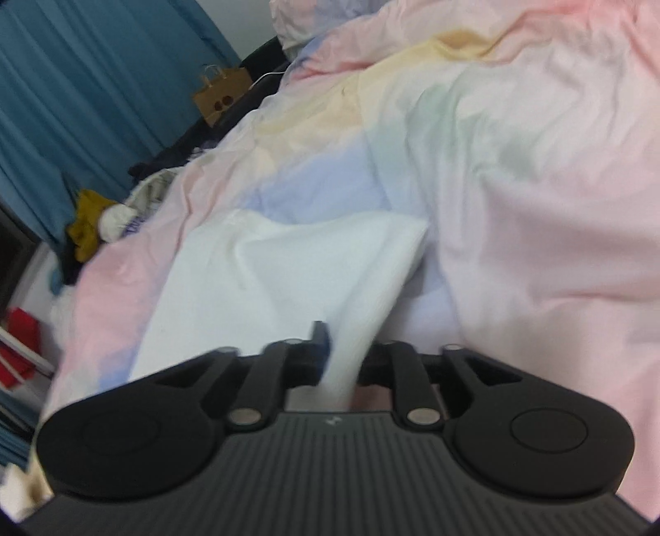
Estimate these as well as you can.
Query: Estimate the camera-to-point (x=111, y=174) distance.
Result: 121.7 centimeters
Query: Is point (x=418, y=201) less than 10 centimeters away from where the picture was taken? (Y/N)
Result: N
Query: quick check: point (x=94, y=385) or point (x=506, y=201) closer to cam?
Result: point (x=506, y=201)
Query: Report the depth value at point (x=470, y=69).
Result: 25.2 centimeters
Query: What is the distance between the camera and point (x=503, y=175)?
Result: 16.6 centimeters
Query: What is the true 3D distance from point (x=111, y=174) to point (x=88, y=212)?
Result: 43.2 centimeters
